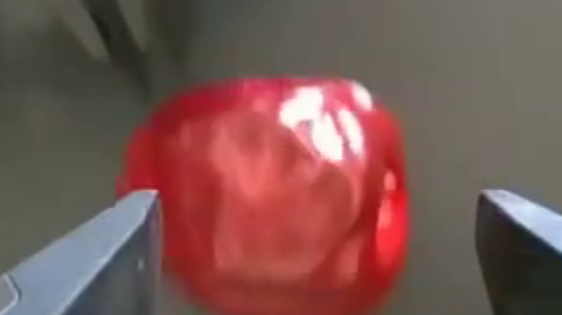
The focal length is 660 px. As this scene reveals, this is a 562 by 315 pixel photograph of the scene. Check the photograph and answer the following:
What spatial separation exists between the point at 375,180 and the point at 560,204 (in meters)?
0.094

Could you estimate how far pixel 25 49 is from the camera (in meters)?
0.256

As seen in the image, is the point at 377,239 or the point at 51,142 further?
the point at 51,142

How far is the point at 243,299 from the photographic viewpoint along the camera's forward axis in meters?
0.168

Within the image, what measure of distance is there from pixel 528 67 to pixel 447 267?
0.082 m

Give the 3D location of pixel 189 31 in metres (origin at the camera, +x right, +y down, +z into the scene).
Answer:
(-0.036, -0.049, 0.254)

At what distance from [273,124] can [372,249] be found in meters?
0.040

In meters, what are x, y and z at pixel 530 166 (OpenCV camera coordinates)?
(0.087, 0.003, 0.231)

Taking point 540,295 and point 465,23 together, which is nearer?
point 540,295

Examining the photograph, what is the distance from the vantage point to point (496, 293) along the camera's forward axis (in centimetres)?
10.2

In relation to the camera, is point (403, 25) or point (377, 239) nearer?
point (377, 239)

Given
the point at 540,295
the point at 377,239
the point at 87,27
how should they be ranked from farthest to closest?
the point at 87,27, the point at 377,239, the point at 540,295

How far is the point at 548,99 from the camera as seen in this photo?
238mm

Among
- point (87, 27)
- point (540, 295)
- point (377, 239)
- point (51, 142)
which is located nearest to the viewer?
point (540, 295)

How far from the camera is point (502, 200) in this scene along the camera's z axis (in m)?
0.102

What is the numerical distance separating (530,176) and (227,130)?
0.385 feet

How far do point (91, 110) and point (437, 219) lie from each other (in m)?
0.132

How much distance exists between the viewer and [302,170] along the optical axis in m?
0.164

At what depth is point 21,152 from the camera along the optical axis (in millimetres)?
242

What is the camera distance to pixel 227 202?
16.7cm

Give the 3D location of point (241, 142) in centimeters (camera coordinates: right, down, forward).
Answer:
(-1.0, -0.4, 17.0)

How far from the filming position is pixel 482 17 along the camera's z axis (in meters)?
0.249

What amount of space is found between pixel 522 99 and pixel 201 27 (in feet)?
0.406
